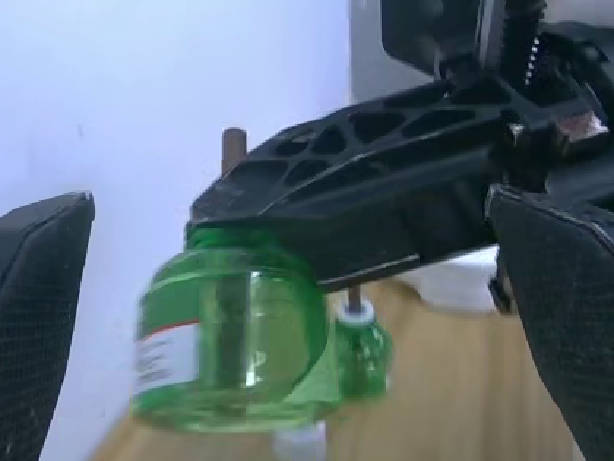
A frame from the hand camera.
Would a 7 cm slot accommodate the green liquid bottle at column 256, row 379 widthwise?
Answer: Yep.
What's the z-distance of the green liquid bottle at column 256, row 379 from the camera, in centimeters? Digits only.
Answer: 9.8
